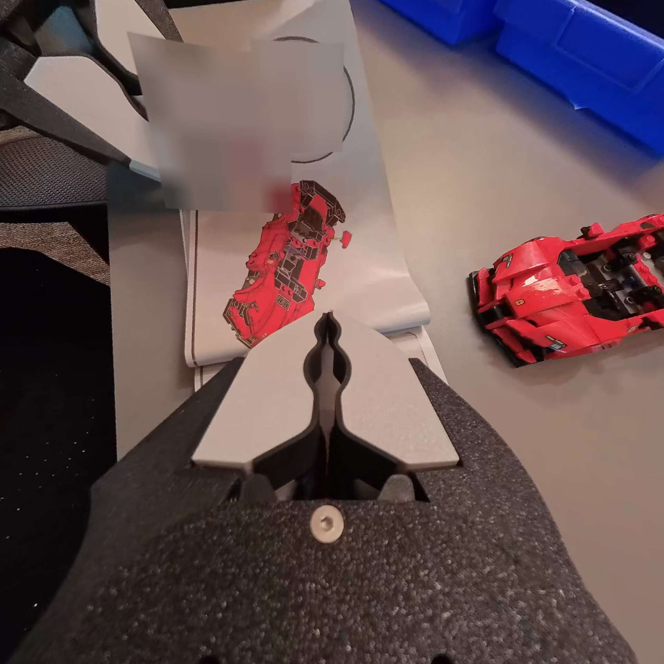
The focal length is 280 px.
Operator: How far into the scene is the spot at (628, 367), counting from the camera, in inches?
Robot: Maybe 6.6 in.
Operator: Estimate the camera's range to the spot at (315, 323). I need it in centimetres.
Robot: Depth: 11.5 cm.
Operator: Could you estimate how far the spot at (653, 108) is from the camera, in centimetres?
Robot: Around 21.0 cm.
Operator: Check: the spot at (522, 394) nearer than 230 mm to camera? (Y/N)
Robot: Y
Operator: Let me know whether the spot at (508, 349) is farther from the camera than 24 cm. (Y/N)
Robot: N
